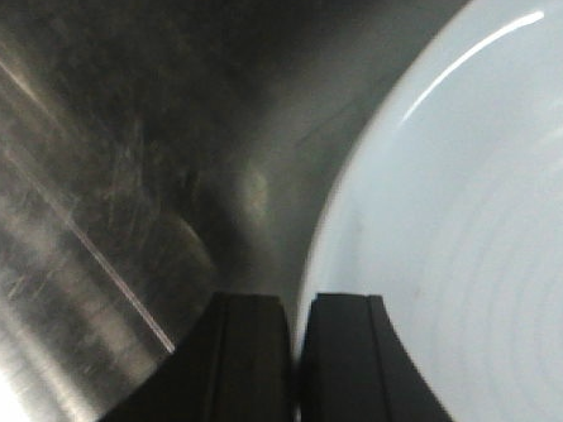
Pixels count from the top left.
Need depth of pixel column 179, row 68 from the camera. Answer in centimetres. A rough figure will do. Maybe 14 cm.
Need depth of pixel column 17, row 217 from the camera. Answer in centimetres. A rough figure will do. Maybe 13 cm.
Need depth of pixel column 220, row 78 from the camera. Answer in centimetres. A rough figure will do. Maybe 14 cm.
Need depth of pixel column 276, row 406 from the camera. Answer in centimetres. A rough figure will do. Maybe 8 cm.
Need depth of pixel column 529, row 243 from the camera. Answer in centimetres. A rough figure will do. Maybe 15 cm.
